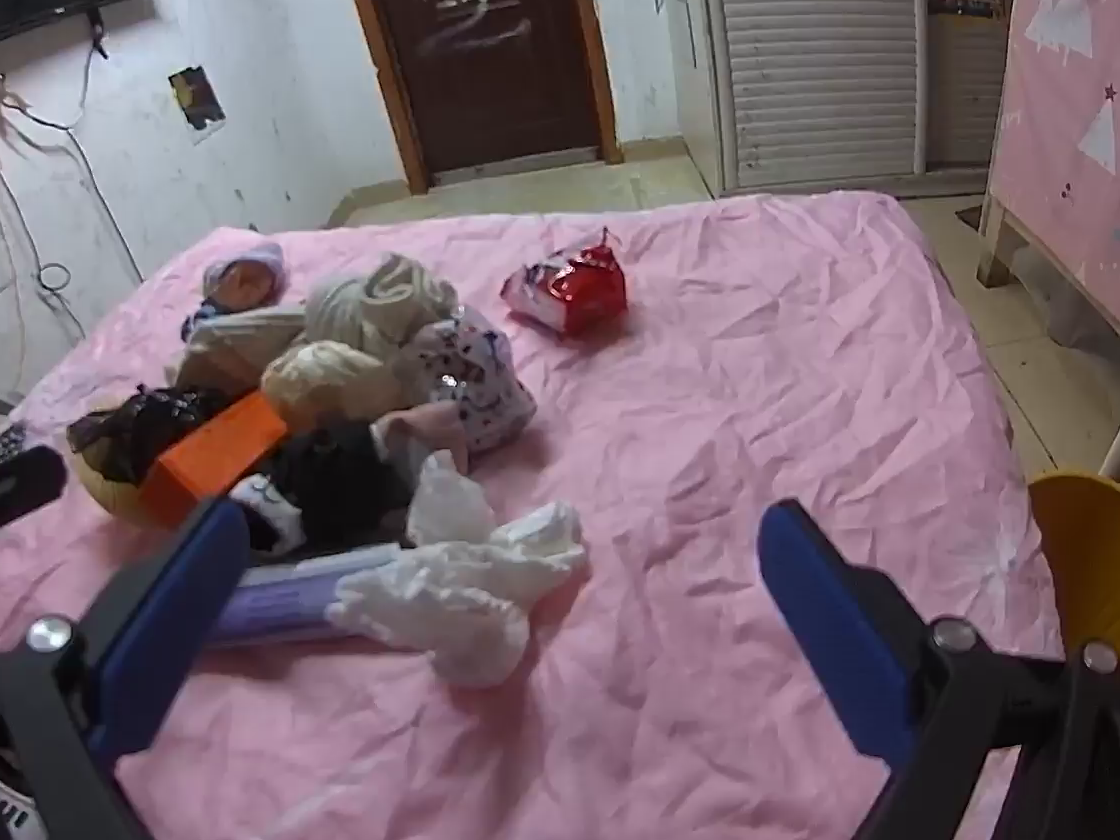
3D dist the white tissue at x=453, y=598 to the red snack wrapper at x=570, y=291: 0.17m.
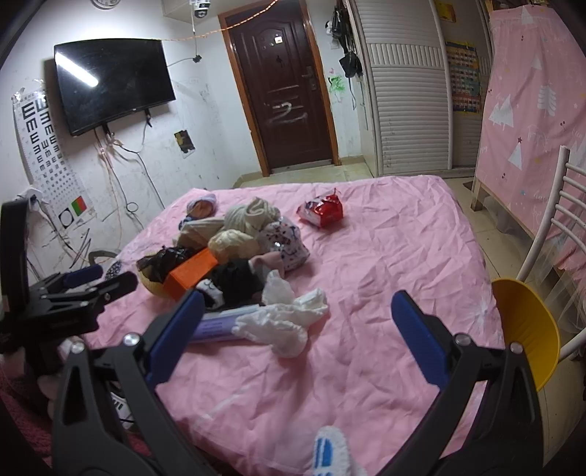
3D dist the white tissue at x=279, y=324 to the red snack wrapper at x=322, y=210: 0.17m.
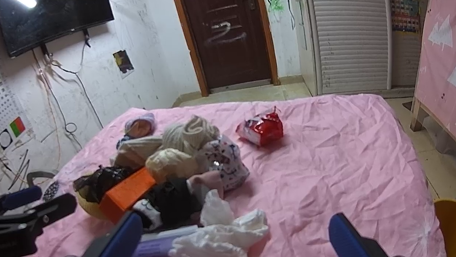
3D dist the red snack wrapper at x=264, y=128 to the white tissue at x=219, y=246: 0.17m.
